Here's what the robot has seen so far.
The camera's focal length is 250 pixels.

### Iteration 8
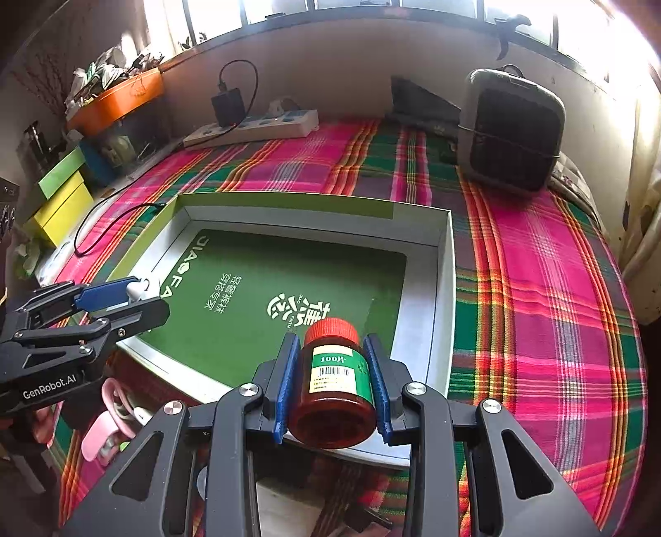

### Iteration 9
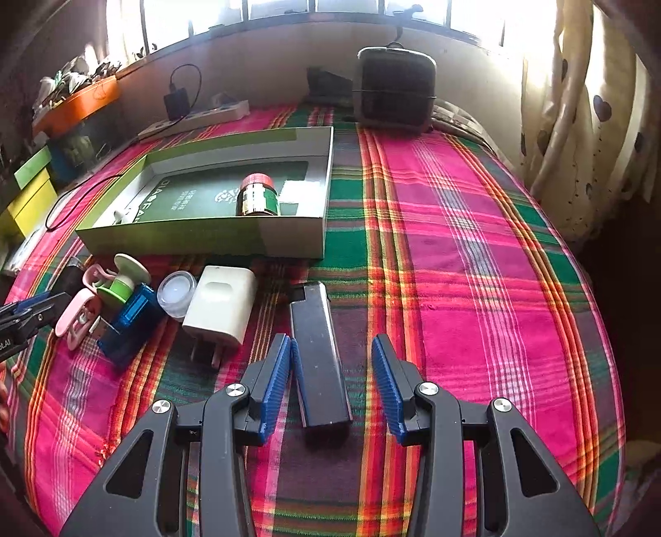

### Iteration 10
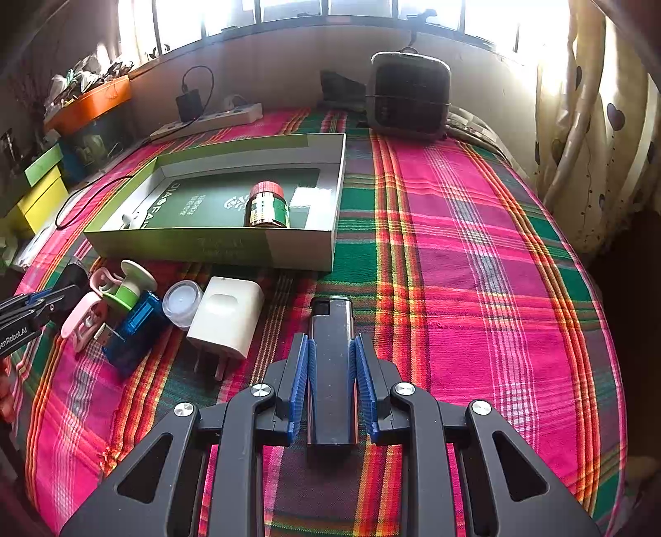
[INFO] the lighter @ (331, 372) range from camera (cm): 11.1
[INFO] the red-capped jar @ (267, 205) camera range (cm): 15.6
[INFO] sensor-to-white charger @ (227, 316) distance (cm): 12.0
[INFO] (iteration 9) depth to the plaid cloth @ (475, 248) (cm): 17.1
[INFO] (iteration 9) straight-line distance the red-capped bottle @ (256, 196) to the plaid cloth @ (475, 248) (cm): 16.3
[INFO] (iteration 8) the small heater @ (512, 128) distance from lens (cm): 16.5
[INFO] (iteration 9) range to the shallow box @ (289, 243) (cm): 15.4
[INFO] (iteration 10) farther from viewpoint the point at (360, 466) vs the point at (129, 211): point at (129, 211)
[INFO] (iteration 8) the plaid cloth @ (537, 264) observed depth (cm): 16.2
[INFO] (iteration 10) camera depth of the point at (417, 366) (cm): 12.1
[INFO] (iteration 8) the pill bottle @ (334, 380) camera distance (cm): 8.1
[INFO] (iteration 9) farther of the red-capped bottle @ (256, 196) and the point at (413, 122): point at (413, 122)
